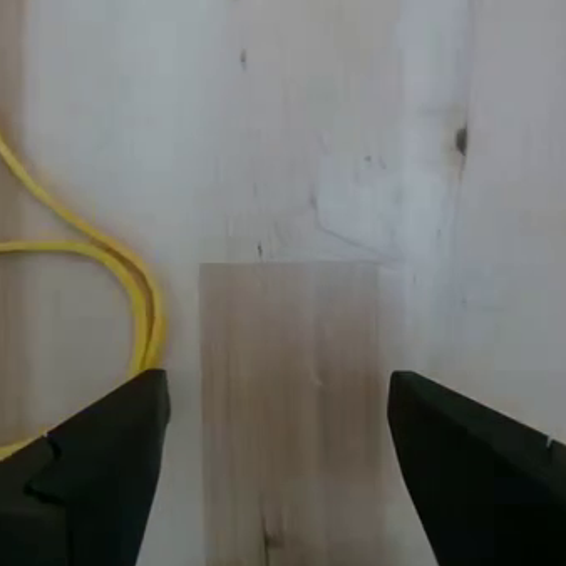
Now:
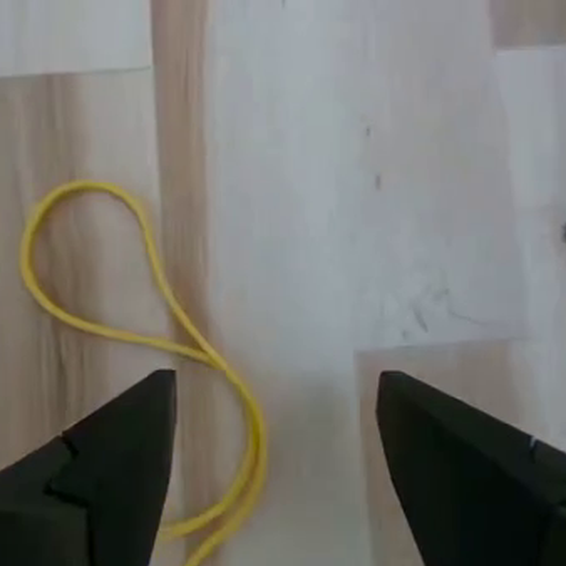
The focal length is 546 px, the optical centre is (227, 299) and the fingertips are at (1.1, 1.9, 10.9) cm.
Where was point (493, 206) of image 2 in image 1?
[378, 101]
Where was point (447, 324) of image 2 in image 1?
[312, 239]
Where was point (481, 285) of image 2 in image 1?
[356, 196]
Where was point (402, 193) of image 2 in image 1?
[272, 80]
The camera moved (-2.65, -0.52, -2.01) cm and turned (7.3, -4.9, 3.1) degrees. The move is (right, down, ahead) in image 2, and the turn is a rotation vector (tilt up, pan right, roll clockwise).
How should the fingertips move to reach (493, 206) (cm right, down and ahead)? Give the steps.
Same point in image 1: (378, 101)
Lens distortion: small
Corrected for the turn = (378, 101) rotated by (-7.3, 4.9, -3.1) degrees = (414, 164)
Shift in x = 414 − 493 = -79 px
Pixels from centre = 414 − 227 = 187 px
Depth = (focal length × move right − pixels from centre × move ahead) ÷ shift = (546 × (-2.65) − 187 × (-2.01)) ÷ (-79) = (-1446.9 − (-375.87)) ÷ (-79) = -1071.03 ÷ (-79) = 13.6 cm
Right of the camera = (x − centre x) × depth ÷ focal length = (493 − 227) × 13.6 ÷ 546 = 6.6 cm
Down from the camera = (y − centre y) × depth ÷ focal length = (206 − 299) × 13.6 ÷ 546 = -2.3 cm
Offset = (right, down, depth) − fingertips = (6.6, -2.3, 13.6) − (1.1, 1.9, 10.9) = (5.5, -4.2, 2.7) cm
Would the fingertips close on that exact spot? no
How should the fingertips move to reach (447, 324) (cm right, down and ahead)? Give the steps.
Same point in image 1: (312, 239)
Lens distortion: small
Corrected for the turn = (312, 239) rotated by (-7.3, 4.9, -3.1) degrees = (358, 303)
Shift in x = 358 − 447 = -89 px
Pixels from centre = 358 − 227 = 131 px
Depth = (focal length × move right − pixels from centre × move ahead) ÷ shift = (546 × (-2.65) − 131 × (-2.01)) ÷ (-89) = (-1446.9 − (-263.31)) ÷ (-89) = -1183.59 ÷ (-89) = 13.3 cm
Right of the camera = (x − centre x) × depth ÷ focal length = (447 − 227) × 13.3 ÷ 546 = 5.4 cm
Down from the camera = (y − centre y) × depth ÷ focal length = (324 − 299) × 13.3 ÷ 546 = 0.6 cm
Offset = (right, down, depth) − fingertips = (5.4, 0.6, 13.3) − (1.1, 1.9, 10.9) = (4.3, -1.3, 2.4) cm
Would the fingertips close on that exact spot? no
